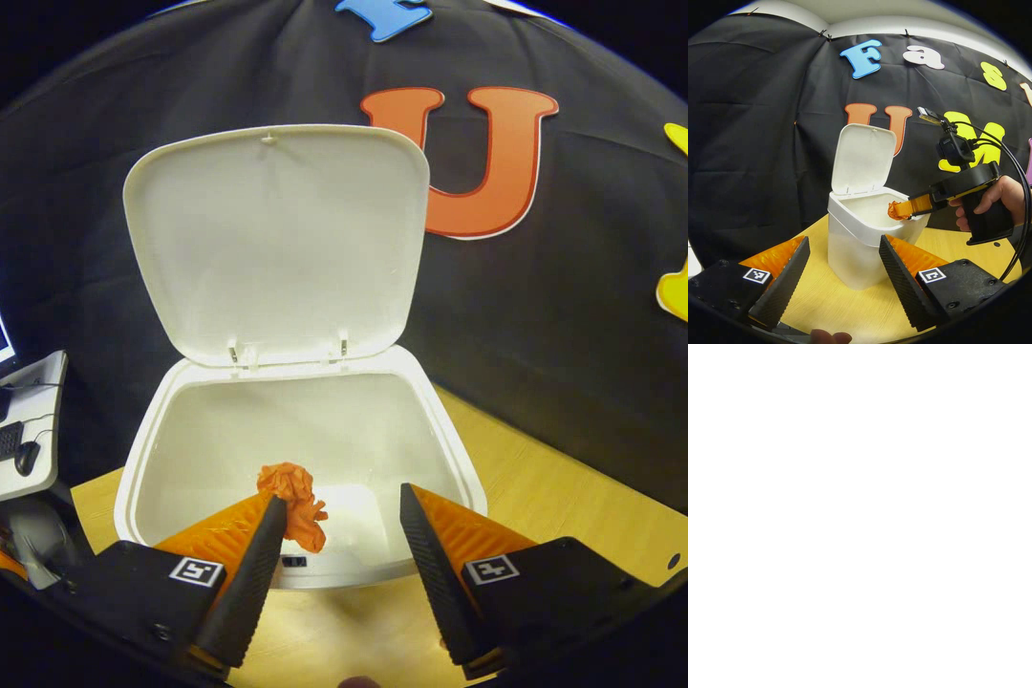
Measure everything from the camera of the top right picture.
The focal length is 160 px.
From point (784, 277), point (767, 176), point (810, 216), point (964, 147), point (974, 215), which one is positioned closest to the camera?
point (784, 277)

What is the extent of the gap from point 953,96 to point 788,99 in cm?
79.6

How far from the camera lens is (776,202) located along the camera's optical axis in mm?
689

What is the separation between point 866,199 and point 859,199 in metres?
0.030

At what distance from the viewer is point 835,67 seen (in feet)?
2.138

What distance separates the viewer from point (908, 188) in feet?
2.115

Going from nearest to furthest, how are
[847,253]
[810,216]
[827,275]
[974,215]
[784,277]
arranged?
1. [784,277]
2. [974,215]
3. [847,253]
4. [827,275]
5. [810,216]

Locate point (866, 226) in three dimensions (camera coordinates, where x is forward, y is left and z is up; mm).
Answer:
(218, -11, -94)

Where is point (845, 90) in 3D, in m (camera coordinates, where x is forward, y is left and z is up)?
(0.674, 0.063, 0.475)

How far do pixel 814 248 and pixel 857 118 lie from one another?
643mm

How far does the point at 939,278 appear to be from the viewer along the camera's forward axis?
0.189 feet

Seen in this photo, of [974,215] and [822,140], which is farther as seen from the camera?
[822,140]

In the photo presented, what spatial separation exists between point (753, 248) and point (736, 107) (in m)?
0.826

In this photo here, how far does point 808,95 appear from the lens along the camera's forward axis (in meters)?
0.677

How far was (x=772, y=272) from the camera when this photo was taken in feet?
0.220

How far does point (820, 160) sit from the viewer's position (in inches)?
28.35

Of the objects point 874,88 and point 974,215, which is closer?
point 974,215

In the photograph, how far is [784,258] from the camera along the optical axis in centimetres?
8.8

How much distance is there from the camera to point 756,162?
0.580 meters

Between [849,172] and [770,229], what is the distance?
0.669 m

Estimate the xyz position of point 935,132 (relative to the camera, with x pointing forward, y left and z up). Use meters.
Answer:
(0.578, -0.321, 0.194)

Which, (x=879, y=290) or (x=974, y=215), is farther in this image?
(x=879, y=290)

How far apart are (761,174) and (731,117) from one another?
0.341 meters
